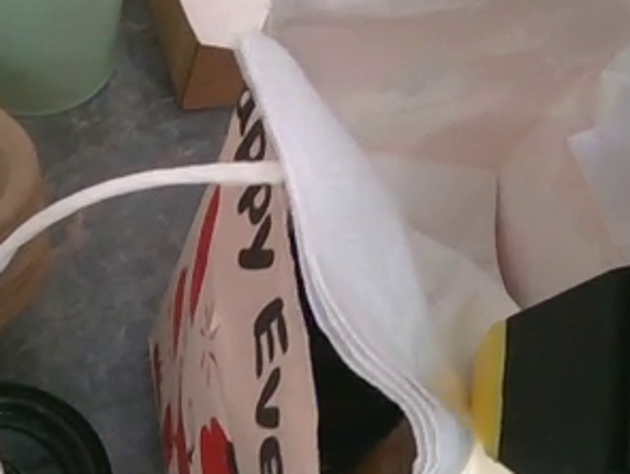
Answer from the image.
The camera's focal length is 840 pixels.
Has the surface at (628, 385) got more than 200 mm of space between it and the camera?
no

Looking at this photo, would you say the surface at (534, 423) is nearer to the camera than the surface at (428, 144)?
yes

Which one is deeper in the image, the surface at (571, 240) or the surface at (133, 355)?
The surface at (133, 355), I'd say.

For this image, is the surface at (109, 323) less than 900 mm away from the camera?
yes

